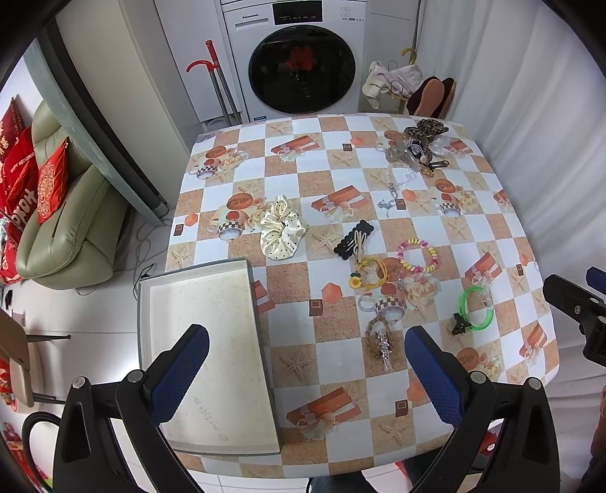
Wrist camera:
The distance from the camera to the checkered tablecloth seen at (341, 379) is 11.7in.
By my estimate, the spot at pixel (324, 218) is 15.8in from the camera.
The range from the camera to the red-handled mop seen at (212, 76) is 24.5in.
The estimated distance from the washing machine seen at (299, 61) to the cream scrunchie seen at (282, 231) is 35.7in.
For the braided star clip seen at (381, 341) versus the cream scrunchie seen at (282, 231), closer to the camera is the braided star clip.
As for the black hair clip seen at (350, 241) and the washing machine seen at (299, 61), the farther away is the washing machine.
